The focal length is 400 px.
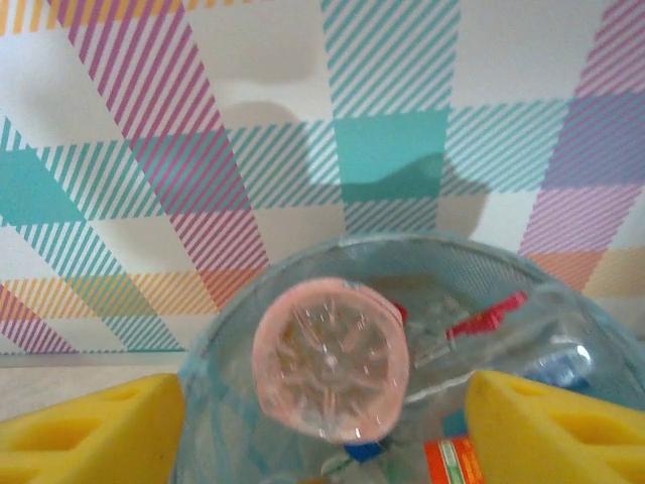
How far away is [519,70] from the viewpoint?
274 millimetres

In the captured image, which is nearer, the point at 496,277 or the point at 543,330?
the point at 543,330

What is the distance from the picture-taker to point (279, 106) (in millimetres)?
301

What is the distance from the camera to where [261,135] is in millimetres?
321

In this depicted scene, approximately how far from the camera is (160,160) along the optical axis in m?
0.343

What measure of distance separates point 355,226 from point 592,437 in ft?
1.069

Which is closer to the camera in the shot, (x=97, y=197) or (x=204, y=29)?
(x=204, y=29)

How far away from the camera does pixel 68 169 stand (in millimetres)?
355

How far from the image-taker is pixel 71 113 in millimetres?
312

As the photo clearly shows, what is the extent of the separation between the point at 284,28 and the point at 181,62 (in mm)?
78

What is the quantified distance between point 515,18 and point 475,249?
0.152m

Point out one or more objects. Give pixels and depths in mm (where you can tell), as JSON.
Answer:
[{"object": "pink-tinted bottle", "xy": [330, 358]}, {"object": "bin", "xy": [242, 303], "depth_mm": 279}]

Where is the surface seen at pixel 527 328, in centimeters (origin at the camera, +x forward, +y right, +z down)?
(24.2, 12.9, 5.2)

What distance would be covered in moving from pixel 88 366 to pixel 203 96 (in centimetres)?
47.9

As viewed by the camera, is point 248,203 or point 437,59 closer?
point 437,59

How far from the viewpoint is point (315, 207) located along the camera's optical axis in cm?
37.6

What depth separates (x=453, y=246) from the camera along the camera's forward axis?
0.943ft

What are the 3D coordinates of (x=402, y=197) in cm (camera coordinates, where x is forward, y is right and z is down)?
(36.2, 7.8, -4.2)
